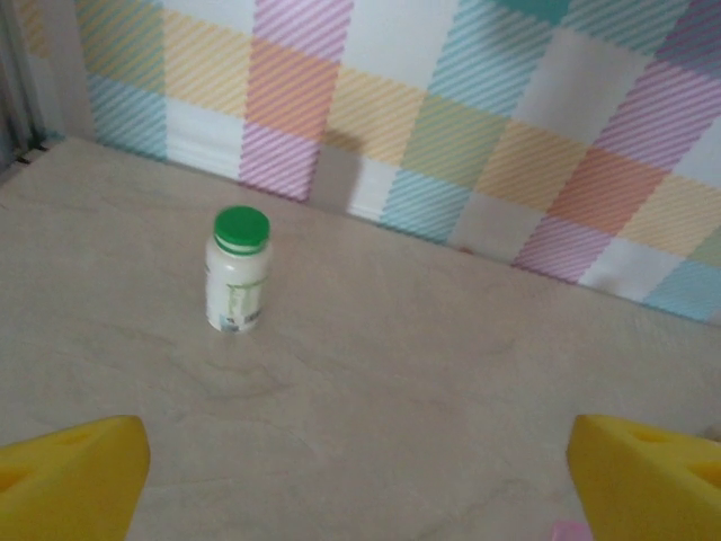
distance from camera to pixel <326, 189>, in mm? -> 521 mm
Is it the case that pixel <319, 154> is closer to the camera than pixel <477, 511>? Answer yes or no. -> No
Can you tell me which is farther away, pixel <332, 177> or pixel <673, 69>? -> Pixel <332, 177>
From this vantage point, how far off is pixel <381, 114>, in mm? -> 452 mm
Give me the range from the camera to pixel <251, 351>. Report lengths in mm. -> 373 mm
